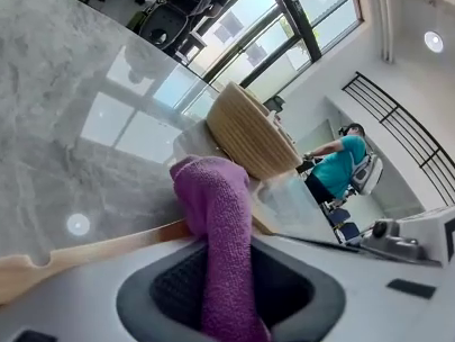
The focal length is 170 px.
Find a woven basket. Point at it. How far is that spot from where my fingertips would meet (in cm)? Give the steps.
Where the fingertips would meet: at (236, 230), depth ~ 11.0 cm
Woven basket: at (256, 144), depth ~ 27.5 cm
Ahead = object depth - fingertip depth = 27.5 - 11.0 = 16.5 cm
Right of the fingertips ~ 4.4 cm
Down from the fingertips ~ -6.6 cm
Distance = sqrt(ahead**2 + right**2 + down**2) = sqrt(16.5**2 + 4.4**2 + (-6.6)**2) = 18.3 cm
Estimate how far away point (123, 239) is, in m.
0.096
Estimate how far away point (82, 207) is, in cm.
8.6
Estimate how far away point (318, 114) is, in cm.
496.6
